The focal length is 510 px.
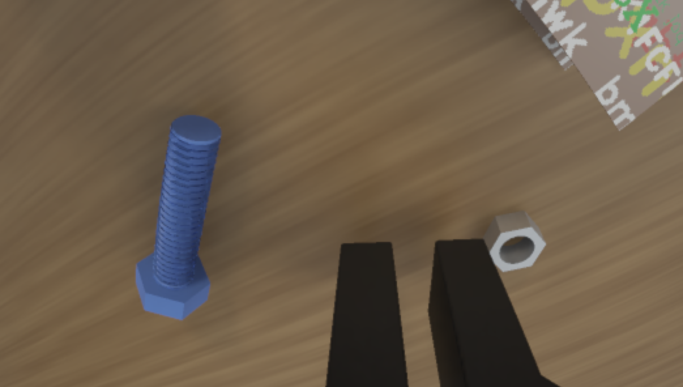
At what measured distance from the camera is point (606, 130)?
0.079 m

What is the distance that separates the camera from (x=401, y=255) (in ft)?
0.314

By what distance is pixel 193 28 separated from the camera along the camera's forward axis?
0.232ft

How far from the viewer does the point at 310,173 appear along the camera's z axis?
85 millimetres

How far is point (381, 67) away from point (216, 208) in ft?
0.126

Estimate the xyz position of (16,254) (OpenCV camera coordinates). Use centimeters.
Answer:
(-7.2, 1.3, 9.7)

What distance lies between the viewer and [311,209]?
0.090m

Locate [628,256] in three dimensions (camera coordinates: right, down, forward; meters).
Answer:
(0.061, 0.013, 0.096)

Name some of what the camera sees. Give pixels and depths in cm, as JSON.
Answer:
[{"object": "nut", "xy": [519, 250], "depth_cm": 9.2}, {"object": "bolt", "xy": [180, 221], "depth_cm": 7.9}]

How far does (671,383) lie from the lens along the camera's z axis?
0.128 meters

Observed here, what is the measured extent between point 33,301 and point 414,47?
102 millimetres

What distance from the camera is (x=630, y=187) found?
86 millimetres

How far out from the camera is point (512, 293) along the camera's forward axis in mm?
102
